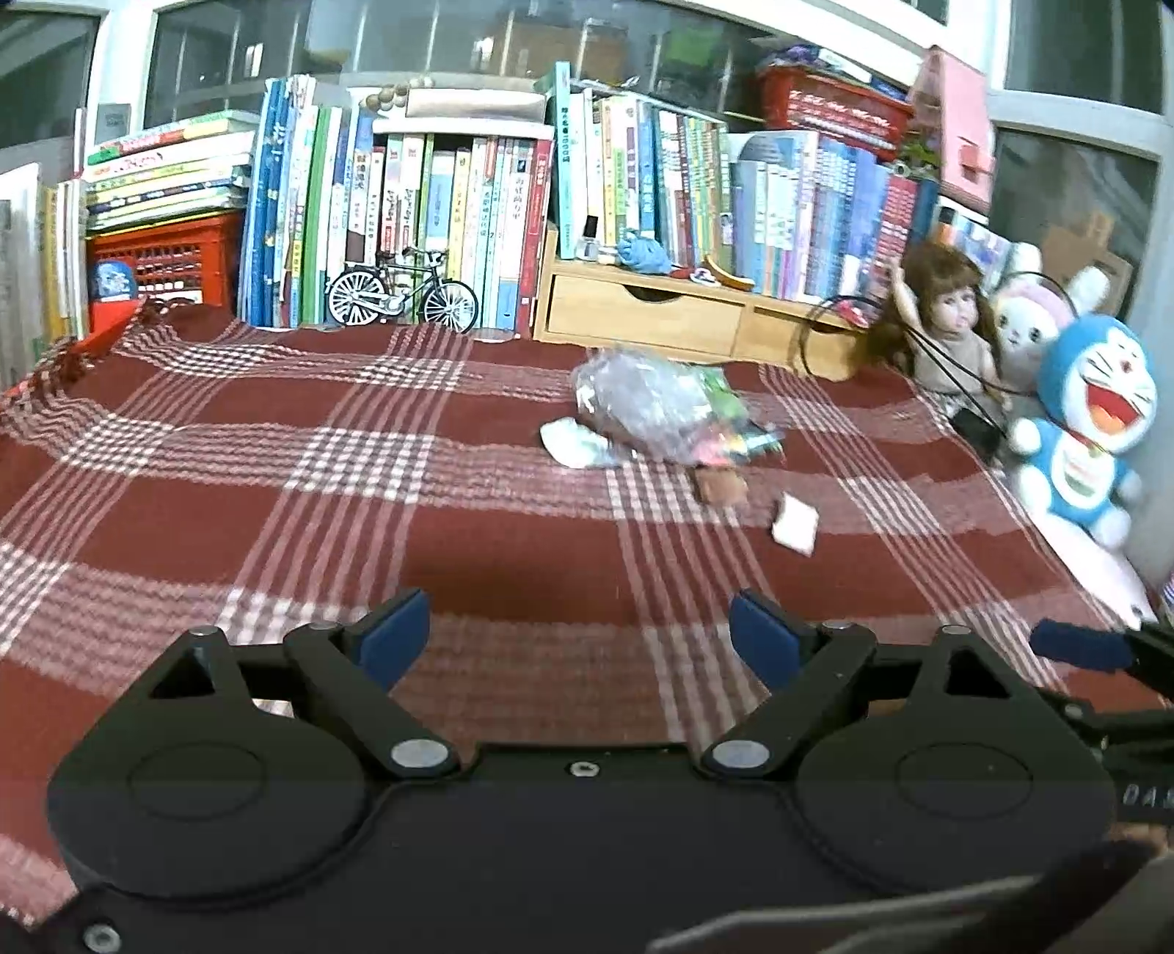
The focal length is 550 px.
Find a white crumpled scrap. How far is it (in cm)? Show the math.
Location: (569, 444)
Endpoints: (542, 425), (610, 468)
Apparent size = sqrt((610 - 542)**2 + (468 - 425)**2) = 80 px
Real size ~ 5.6 cm
Depth = focal length * real size / apparent size = 550 * 5.6 / 80 = 38.5 cm
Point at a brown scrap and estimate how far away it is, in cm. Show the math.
Location: (723, 484)
Endpoints: (693, 488), (747, 488)
Apparent size = 747 - 693 = 54 px
Real size ~ 3.8 cm
Depth = focal length * real size / apparent size = 550 * 3.8 / 54 = 38.7 cm
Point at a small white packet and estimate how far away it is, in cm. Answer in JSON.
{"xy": [795, 522], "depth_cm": 34.1}
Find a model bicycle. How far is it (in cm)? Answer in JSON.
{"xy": [400, 293], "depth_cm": 59.0}
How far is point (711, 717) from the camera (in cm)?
21.8
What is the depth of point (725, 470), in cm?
37.4
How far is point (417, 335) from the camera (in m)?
0.540
